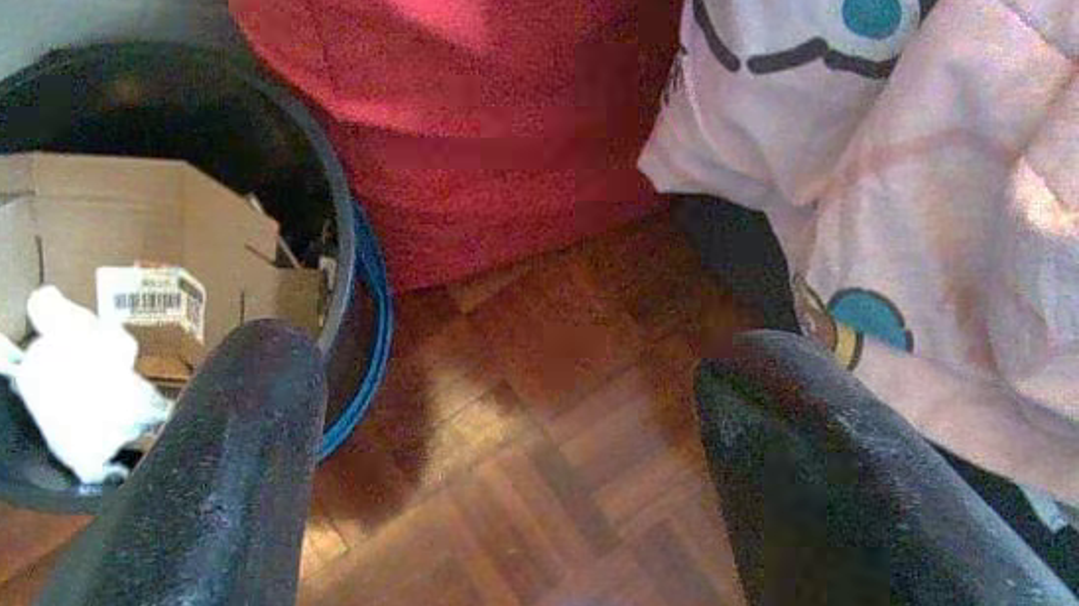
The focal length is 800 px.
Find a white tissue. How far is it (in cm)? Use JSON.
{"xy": [87, 400], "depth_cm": 54.0}
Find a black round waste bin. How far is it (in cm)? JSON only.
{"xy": [130, 99], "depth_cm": 54.3}
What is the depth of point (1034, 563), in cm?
6.2
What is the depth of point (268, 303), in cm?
54.4
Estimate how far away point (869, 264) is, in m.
0.417
